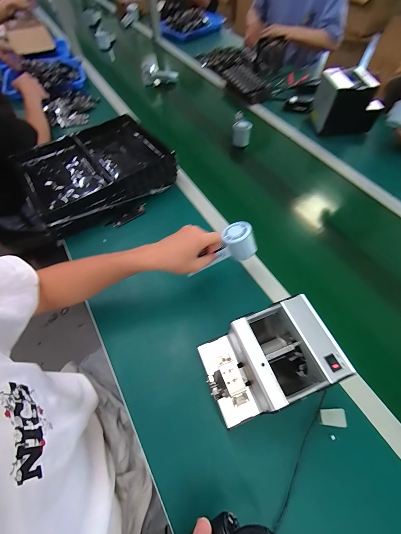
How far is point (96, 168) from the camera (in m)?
0.650
